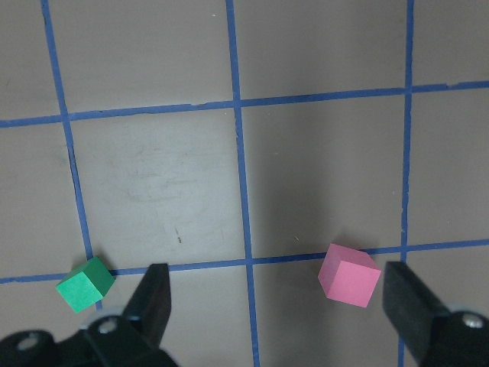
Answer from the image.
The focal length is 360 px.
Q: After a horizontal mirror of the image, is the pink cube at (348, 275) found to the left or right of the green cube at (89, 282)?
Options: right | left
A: left
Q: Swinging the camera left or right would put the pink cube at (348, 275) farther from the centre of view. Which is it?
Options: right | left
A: left
